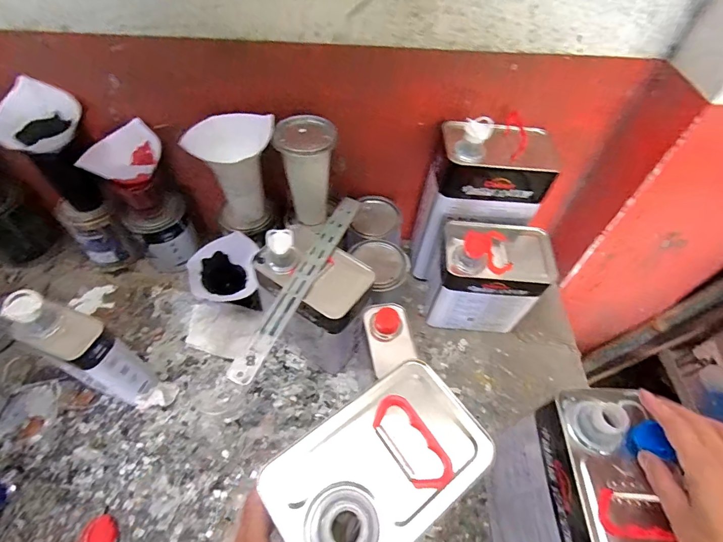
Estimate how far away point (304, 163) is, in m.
0.618
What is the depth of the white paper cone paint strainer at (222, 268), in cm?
68.8
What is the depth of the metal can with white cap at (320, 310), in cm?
62.8
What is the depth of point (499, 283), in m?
0.624
